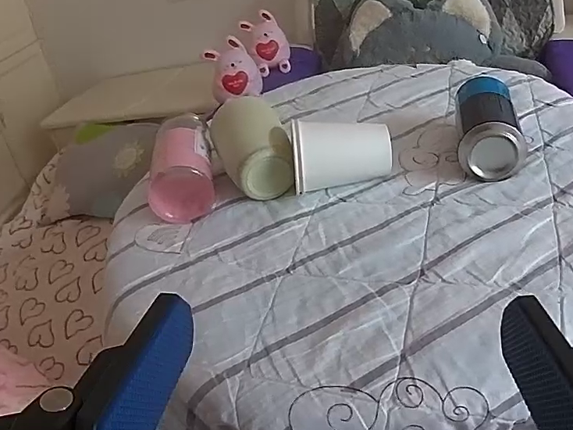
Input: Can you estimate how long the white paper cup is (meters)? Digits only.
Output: 0.094
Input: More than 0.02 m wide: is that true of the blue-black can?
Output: Yes.
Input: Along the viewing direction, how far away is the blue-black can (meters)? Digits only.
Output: 0.422
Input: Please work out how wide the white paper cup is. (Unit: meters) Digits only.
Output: 0.057
